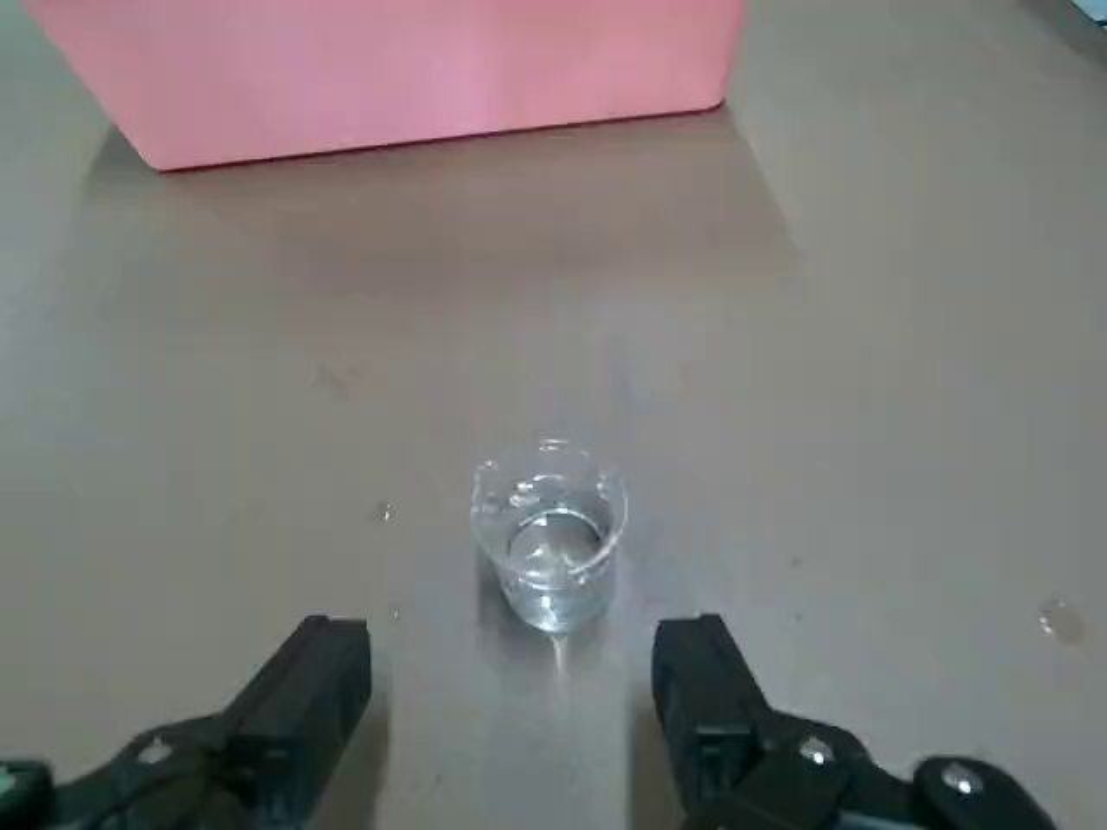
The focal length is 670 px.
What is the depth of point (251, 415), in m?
0.246
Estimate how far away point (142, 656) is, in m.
0.196
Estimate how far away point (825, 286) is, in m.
0.268
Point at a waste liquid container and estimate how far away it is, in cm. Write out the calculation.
Location: (400, 70)
Endpoints: (85, 85), (725, 85)
Size in the image = 725 - 85 = 640 px
Physical size ~ 29.7 cm
Distance = focal length * physical size / size in the image = 670 * 29.7 / 640 = 31.1 cm
